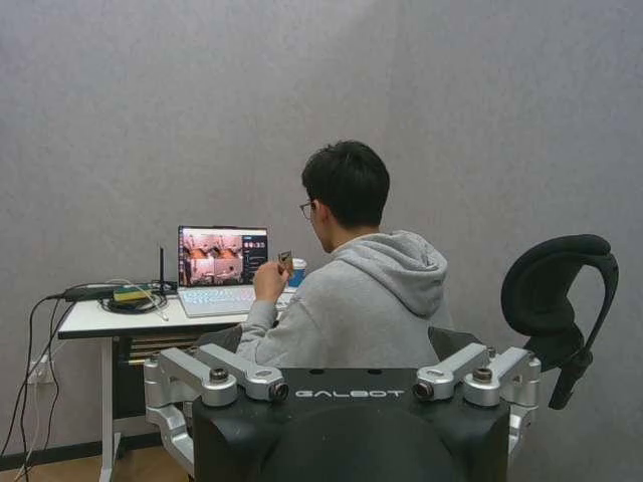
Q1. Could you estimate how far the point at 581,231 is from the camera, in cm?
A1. The distance from the camera to the point at 581,231 is 104 cm.

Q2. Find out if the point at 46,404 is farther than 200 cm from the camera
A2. no

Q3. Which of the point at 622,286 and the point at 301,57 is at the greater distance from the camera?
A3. Looking at the point at 622,286 and the point at 301,57, the one further back is the point at 301,57.

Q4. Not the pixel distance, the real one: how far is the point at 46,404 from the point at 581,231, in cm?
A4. A string stretched from the point at 46,404 to the point at 581,231 would measure 197 cm.

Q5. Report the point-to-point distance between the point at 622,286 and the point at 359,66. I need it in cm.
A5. The straight-line distance between the point at 622,286 and the point at 359,66 is 139 cm.

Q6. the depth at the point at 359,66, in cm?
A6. The point at 359,66 appears at a camera distance of 182 cm.

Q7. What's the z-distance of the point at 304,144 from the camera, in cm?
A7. Along the camera's viewing axis, the point at 304,144 is 178 cm out.

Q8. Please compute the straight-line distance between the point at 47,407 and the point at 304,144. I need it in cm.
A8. distance from the point at 47,407 to the point at 304,144 is roughly 152 cm

